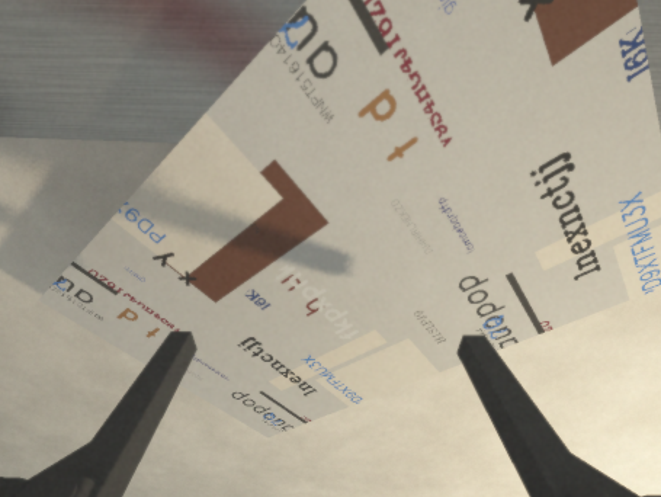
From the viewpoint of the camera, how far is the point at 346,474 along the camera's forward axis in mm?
253

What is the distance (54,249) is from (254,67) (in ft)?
0.449

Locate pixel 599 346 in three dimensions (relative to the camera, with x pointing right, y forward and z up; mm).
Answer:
(149, 159, -55)

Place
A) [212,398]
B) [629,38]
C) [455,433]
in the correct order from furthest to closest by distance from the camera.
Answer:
[455,433], [212,398], [629,38]

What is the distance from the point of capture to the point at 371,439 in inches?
8.59

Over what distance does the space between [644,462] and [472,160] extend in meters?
0.315

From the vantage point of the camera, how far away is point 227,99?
0.080m

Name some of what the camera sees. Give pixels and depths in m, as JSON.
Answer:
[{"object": "book", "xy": [394, 194], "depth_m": 0.095}]

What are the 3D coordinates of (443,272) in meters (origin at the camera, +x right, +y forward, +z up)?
(0.045, 0.112, -0.010)

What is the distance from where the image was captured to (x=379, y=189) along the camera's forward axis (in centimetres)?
9.4

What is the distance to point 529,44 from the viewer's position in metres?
0.074

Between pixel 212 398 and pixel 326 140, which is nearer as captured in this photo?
pixel 326 140

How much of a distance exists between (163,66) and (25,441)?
358mm

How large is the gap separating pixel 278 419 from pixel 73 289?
0.134m

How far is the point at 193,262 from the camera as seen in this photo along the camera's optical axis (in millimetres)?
110

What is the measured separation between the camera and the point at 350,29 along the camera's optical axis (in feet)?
0.238

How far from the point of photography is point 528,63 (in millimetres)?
76

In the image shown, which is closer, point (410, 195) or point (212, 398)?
point (410, 195)
